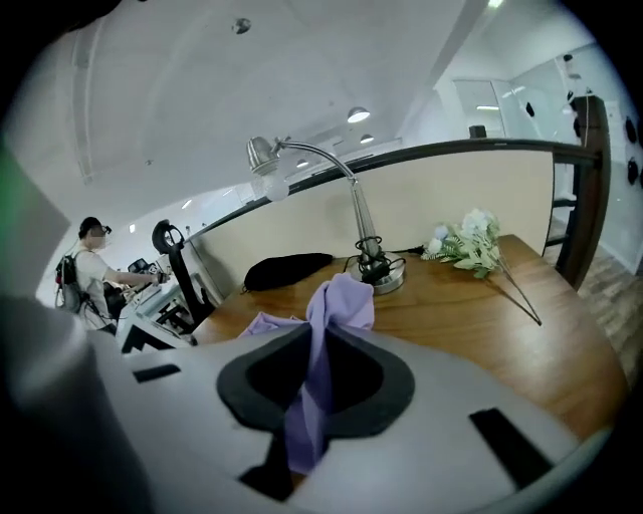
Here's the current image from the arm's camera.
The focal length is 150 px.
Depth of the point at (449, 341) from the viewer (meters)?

0.170 meters

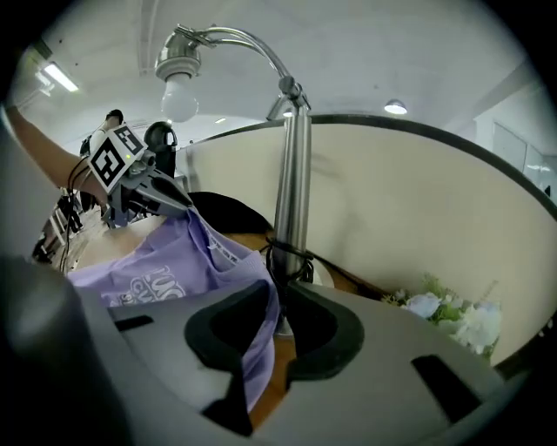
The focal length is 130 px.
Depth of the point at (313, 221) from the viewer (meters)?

0.253 meters

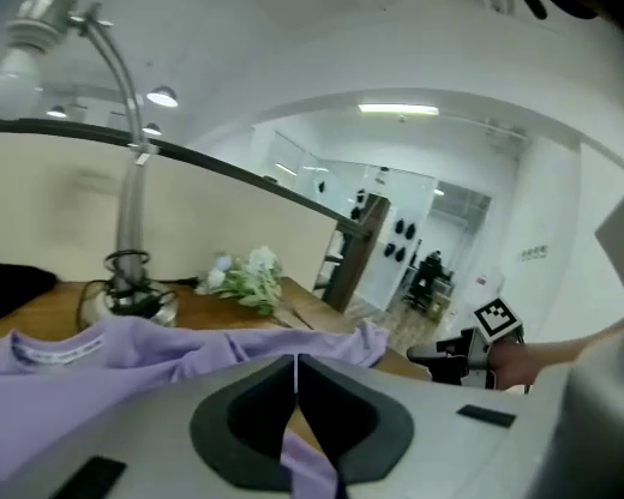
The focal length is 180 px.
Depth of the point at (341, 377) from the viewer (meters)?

0.073 meters

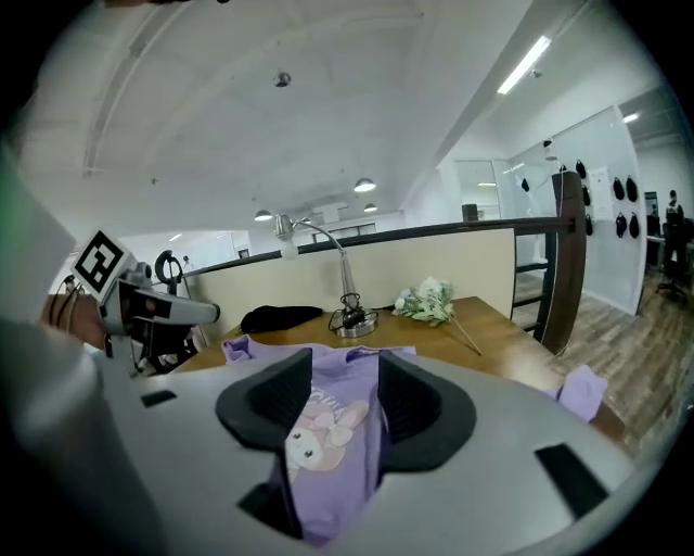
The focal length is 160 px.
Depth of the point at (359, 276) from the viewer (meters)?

0.605 meters

